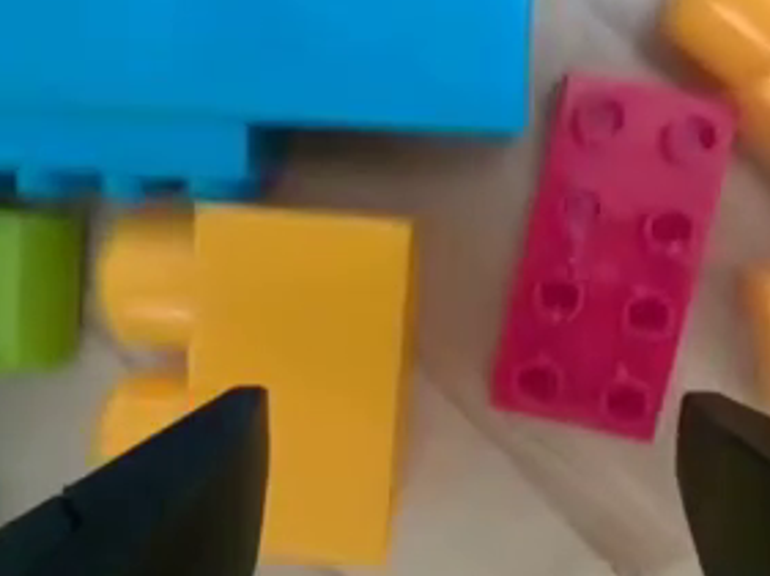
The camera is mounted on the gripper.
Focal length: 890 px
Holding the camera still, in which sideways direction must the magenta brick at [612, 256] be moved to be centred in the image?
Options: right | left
left
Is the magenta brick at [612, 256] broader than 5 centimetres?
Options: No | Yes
No
